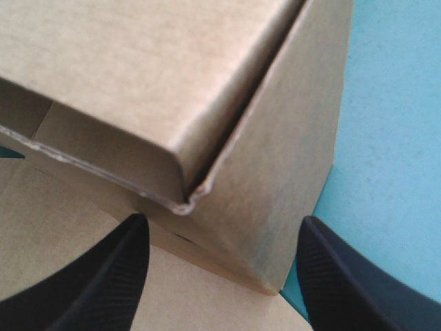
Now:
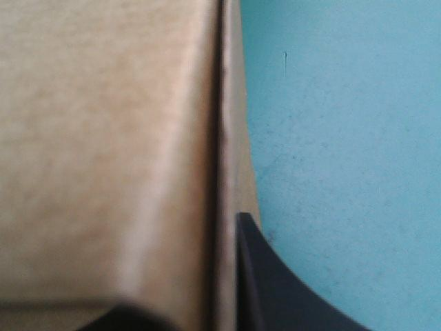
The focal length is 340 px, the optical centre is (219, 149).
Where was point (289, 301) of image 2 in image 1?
on the gripper
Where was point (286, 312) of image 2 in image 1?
on the gripper
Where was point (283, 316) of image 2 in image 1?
on the gripper
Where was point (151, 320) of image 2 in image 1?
on the gripper
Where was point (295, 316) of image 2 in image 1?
on the gripper
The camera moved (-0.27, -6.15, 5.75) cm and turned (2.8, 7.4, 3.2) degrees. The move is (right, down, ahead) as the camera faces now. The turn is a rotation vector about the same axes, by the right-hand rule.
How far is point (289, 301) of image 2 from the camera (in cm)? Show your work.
Same point in image 1: it moves with the camera, so can't triangulate
Estimated depth ≈ 7.0 cm
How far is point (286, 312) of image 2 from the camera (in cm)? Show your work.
Same point in image 1: it moves with the camera, so can't triangulate
Estimated depth ≈ 6.5 cm
